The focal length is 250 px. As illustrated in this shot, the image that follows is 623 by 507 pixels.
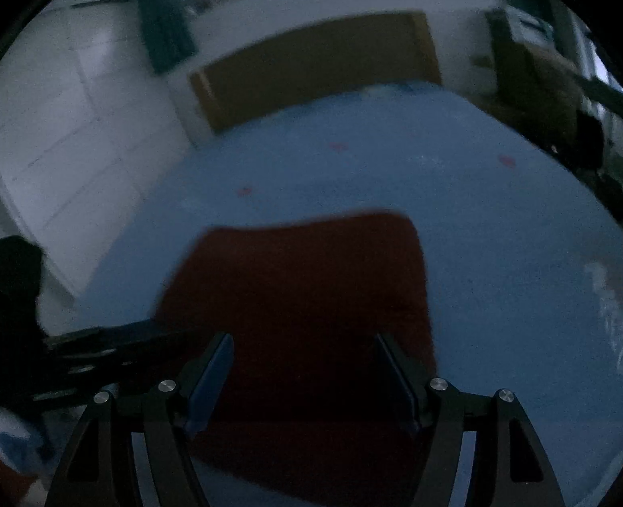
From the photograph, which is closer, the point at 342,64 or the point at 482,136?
the point at 482,136

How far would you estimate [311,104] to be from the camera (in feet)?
4.120

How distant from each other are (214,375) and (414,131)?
0.680 meters

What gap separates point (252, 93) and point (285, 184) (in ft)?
4.040

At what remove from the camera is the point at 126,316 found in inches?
13.19

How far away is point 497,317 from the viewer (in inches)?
7.03

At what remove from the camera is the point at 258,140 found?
0.891m

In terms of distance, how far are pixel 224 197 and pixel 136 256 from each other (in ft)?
0.859

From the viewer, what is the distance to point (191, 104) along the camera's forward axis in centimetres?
141.3

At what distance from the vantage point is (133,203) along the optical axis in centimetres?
112.8

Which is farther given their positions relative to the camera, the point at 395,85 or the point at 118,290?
the point at 395,85

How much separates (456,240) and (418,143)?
34.3cm

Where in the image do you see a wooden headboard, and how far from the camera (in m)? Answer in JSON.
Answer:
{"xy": [314, 67], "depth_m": 1.181}

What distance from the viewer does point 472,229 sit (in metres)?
0.267

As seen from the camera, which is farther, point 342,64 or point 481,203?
point 342,64

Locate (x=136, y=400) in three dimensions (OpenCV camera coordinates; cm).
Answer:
(-6.3, 5.1, 6.1)

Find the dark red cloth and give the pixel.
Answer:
[310,296]

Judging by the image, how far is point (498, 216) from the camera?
269mm

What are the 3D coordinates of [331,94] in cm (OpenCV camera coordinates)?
(12.4, -96.2, 128.7)
